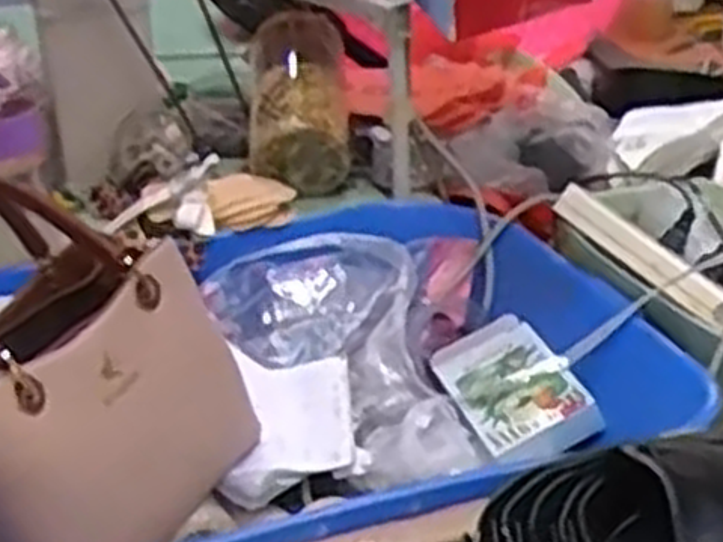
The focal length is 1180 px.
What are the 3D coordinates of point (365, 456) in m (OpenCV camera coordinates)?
(0.003, 0.147, 0.928)

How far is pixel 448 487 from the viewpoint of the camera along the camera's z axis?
2.287 feet

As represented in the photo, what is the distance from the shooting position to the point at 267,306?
1.087m

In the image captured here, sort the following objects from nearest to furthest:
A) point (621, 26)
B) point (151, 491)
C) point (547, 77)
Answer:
1. point (151, 491)
2. point (547, 77)
3. point (621, 26)

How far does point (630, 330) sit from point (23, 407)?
459 mm

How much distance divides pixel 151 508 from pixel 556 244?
1.540ft

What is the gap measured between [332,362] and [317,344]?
1.90 inches

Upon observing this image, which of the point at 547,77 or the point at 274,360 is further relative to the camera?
the point at 547,77

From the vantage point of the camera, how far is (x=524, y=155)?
1.224 metres

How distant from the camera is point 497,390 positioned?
0.947 metres

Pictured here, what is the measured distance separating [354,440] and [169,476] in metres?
0.170

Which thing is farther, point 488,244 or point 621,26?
point 621,26

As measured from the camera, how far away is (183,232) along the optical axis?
3.476 feet

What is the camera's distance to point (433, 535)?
0.677 meters

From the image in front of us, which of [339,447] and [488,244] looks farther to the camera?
[488,244]

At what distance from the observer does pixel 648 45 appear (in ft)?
5.528

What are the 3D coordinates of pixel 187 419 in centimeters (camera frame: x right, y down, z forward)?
(-12.0, 10.3, 81.2)

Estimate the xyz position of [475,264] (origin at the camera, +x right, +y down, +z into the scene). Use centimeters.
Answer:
(10.6, -0.6, 110.2)

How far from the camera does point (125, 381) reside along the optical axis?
79.1 centimetres

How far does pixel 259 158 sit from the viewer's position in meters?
1.140

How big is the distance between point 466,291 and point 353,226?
0.416 feet

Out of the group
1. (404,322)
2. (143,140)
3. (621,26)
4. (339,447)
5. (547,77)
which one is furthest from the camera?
(621,26)

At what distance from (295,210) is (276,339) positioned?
138mm
